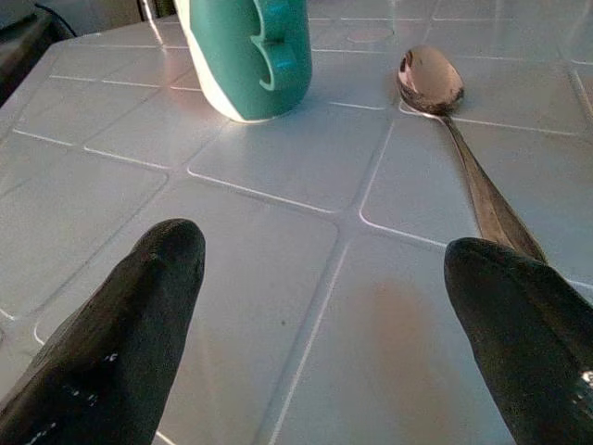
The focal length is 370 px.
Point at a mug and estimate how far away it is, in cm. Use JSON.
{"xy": [250, 46], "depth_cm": 20.5}
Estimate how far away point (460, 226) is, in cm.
15.2
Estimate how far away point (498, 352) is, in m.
0.075
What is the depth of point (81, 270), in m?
0.167
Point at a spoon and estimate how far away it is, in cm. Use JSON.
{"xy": [429, 82], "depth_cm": 22.5}
